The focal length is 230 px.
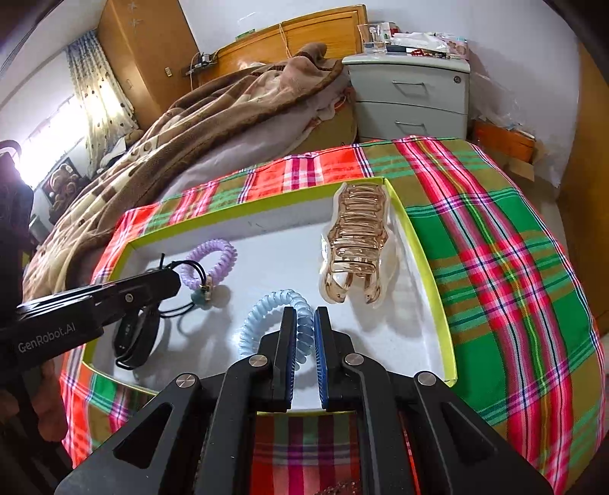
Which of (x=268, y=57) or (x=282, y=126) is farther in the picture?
(x=268, y=57)

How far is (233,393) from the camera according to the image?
2.39 inches

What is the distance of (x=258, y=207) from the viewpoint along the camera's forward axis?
0.189 m

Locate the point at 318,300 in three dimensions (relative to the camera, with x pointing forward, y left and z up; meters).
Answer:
(0.151, -0.010, -0.029)

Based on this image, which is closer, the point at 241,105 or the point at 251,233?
the point at 251,233

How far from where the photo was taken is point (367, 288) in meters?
0.106

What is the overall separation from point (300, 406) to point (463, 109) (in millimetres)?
777

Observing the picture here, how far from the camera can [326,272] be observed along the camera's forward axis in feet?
0.363

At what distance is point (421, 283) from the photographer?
0.389 feet

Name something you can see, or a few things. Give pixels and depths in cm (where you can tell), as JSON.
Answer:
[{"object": "thin black hair tie", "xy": [190, 267]}, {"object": "purple spiral tie", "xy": [213, 257]}, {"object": "plaid-covered table", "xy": [495, 267], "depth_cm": 12.6}, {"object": "black band", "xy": [135, 337]}, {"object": "light blue spiral hair tie", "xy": [267, 308]}]

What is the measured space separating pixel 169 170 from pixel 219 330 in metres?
0.425

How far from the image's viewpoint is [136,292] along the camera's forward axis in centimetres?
10.8

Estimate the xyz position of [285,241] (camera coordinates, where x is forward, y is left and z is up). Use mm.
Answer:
(191, 14, 12)

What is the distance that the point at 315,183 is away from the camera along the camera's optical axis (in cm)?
22.9

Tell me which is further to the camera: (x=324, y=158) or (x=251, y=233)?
(x=324, y=158)

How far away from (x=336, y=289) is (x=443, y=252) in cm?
9.4

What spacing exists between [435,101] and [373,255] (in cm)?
70.0

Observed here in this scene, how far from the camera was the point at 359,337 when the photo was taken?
0.423 ft
